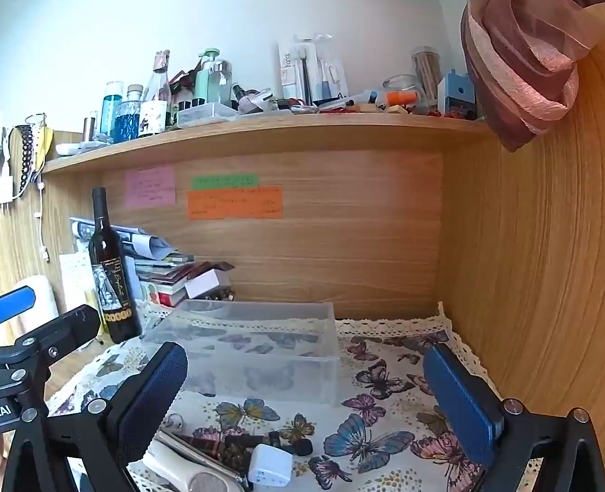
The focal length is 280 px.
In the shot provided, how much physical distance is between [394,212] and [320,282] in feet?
0.66

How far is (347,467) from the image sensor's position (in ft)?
0.69

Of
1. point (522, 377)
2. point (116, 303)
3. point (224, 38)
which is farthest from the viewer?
point (224, 38)

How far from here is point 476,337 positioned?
1.089ft

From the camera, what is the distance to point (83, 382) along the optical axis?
287 mm

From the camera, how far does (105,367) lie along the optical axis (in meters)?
0.34

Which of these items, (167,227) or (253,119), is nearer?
(253,119)

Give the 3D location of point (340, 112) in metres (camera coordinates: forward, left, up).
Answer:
(0.302, -0.044, 0.156)

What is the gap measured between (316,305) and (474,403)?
0.39 metres

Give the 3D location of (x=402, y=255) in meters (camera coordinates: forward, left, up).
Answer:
(0.533, -0.198, -0.016)

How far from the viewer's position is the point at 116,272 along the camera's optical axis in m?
0.42

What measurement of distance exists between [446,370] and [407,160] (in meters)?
0.48

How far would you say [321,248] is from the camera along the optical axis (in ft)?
1.81

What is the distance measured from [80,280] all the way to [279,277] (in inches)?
17.13

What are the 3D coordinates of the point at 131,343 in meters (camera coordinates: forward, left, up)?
(0.415, 0.306, -0.168)

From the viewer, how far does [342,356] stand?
415 millimetres

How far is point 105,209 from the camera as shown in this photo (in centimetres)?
41.2

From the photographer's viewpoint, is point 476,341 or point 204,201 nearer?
point 476,341

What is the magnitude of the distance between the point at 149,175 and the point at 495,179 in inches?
25.63

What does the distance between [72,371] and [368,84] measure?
76.2 cm

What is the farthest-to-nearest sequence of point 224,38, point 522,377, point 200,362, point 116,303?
point 224,38
point 116,303
point 200,362
point 522,377

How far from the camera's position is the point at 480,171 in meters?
0.34

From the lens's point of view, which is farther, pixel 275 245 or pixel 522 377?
pixel 275 245
